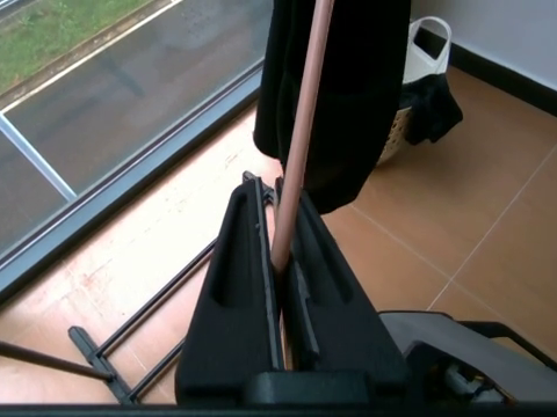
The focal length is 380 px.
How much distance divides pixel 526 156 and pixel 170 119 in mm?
1319

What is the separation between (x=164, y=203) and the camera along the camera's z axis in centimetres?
134.2

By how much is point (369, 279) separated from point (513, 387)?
0.463 metres

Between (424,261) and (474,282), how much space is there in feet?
0.498

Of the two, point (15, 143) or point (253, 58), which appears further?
point (253, 58)

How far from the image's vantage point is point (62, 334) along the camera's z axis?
110.5 cm

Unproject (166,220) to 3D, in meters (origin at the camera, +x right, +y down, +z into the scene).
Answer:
(-0.397, 0.043, 1.306)

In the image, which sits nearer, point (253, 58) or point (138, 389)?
point (138, 389)

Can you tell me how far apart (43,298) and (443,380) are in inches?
45.93

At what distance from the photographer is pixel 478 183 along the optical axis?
55.13 inches

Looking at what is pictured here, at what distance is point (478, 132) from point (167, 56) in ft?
3.880

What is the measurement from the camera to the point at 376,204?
4.445ft

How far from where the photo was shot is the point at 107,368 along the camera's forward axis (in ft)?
3.401

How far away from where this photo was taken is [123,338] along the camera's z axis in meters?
1.103

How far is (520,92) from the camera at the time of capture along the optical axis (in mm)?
1591

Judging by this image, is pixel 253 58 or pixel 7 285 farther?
pixel 253 58

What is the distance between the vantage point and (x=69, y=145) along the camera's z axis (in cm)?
112.0

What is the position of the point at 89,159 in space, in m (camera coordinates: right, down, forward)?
(-0.638, -0.167, 1.220)

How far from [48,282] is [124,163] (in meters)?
0.485

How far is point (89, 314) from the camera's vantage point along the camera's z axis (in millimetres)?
1137

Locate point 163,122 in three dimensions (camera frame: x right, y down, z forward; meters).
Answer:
(-0.437, -0.326, 1.392)
